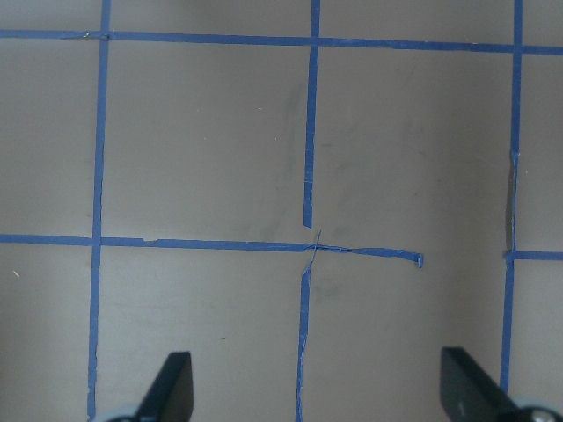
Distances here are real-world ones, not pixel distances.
distance from pixel x=244, y=105 to pixel x=50, y=140?
Answer: 22.7 cm
If I'm looking through this camera, how far away is pixel x=113, y=184?
Answer: 47.1 cm
Need depth of pixel x=387, y=346 from the camera.
Answer: 47.4 cm
distance from camera to pixel x=50, y=140?
Answer: 47.0 cm
how far away is pixel x=193, y=377 from pixel x=113, y=184
Answer: 24.3 cm
